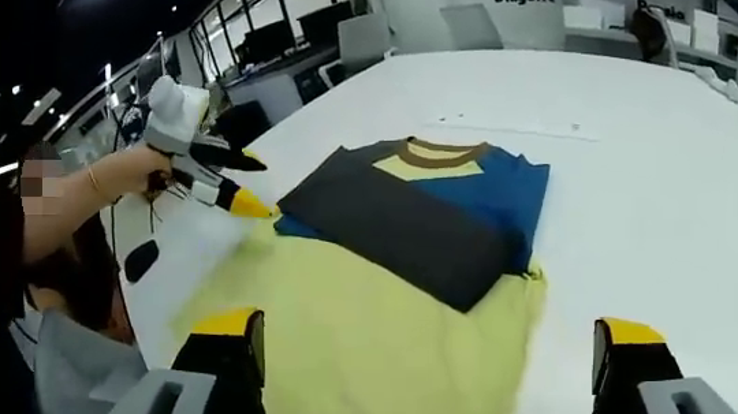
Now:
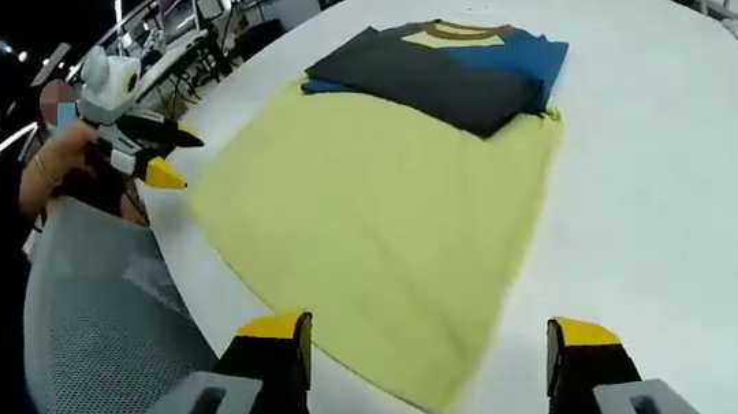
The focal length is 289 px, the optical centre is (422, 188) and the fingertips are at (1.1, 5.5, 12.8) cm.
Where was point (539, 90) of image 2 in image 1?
[520, 248]
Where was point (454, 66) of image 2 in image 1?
[429, 210]
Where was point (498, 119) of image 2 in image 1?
[477, 290]
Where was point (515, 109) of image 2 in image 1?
[496, 275]
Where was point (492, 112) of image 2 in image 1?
[471, 281]
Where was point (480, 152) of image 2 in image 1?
[460, 329]
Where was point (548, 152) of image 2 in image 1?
[531, 325]
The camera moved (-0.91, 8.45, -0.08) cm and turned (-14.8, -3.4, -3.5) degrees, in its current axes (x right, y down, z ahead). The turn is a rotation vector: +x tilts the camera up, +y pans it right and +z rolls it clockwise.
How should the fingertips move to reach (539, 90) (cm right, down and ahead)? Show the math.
Same point in image 1: (520, 248)
Lens distortion: too large to triangulate
Depth by eye ≈ 24.2 cm
Right of the camera ≈ 10.8 cm
Down from the camera ≈ -9.1 cm
From the fingertips = (right, down, depth) - fingertips = (10.8, -9.1, 24.2) - (1.1, 5.5, 12.8) = (9.7, -14.6, 11.4) cm
Is that point where the fingertips would close? no
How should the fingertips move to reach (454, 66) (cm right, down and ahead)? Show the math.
Same point in image 1: (429, 210)
Lens distortion: too large to triangulate
Depth by eye ≈ 30.7 cm
Right of the camera ≈ 3.6 cm
Down from the camera ≈ -13.9 cm
From the fingertips = (right, down, depth) - fingertips = (3.6, -13.9, 30.7) - (1.1, 5.5, 12.8) = (2.5, -19.4, 17.9) cm
Is that point where the fingertips would close? no
